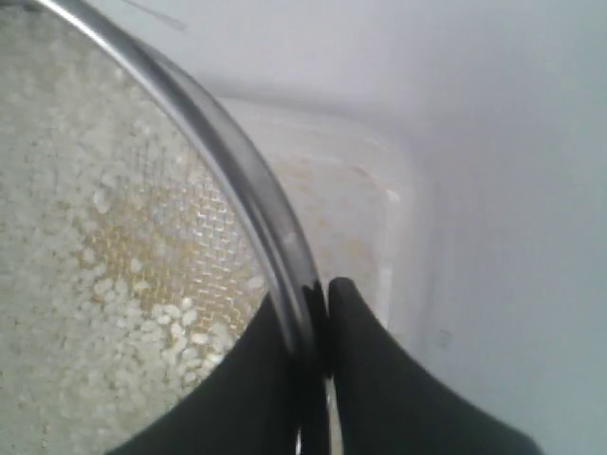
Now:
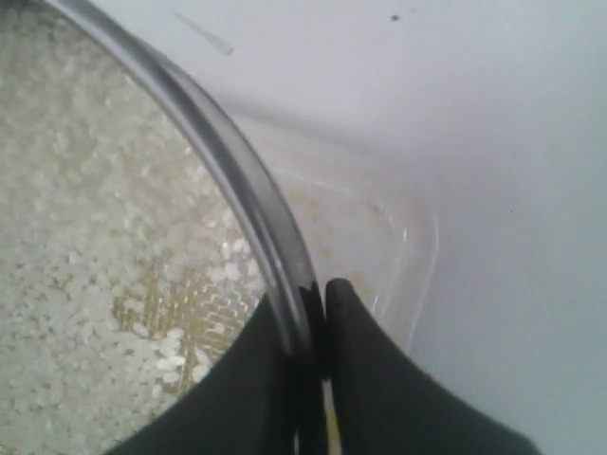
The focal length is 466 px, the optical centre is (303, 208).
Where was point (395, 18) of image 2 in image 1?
out of view
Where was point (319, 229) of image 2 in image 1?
[311, 200]
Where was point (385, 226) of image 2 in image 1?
[376, 190]
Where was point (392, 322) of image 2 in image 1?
[391, 284]
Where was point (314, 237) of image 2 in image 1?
[307, 208]
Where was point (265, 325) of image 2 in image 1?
on the gripper
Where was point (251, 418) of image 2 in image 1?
on the gripper
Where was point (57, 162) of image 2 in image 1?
out of view
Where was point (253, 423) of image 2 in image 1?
on the gripper
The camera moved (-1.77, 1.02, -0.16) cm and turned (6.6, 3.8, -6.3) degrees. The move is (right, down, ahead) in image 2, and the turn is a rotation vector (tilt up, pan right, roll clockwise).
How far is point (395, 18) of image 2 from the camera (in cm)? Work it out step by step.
Same point in image 1: out of view, so can't triangulate
Depth ≈ 20.4 cm
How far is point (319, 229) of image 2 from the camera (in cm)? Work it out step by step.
Same point in image 1: (311, 200)
Lens distortion: small
With the camera's turn undone = (311, 200) rotated by (-6.6, -3.8, 6.3) degrees = (278, 253)
Disparity in x = 278 − 319 = -41 px
Pixels from centre = 278 − 303 = -25 px
Depth = (focal length × move right − pixels from centre × move ahead) ÷ disparity = (466 × (-1.77) − (-25) × (-0.16)) ÷ (-41) = (-824.82 − 4) ÷ (-41) = -828.82 ÷ (-41) = 20.2 cm
